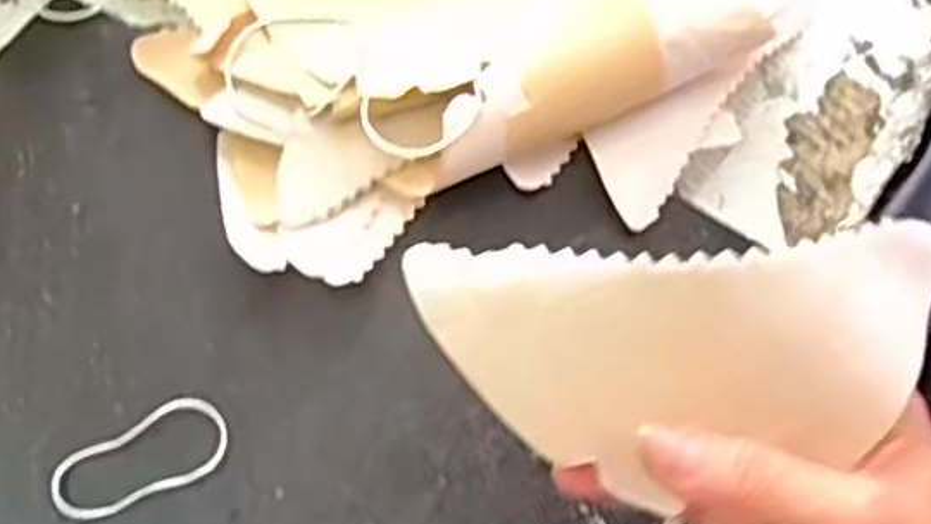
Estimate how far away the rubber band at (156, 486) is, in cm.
40.1
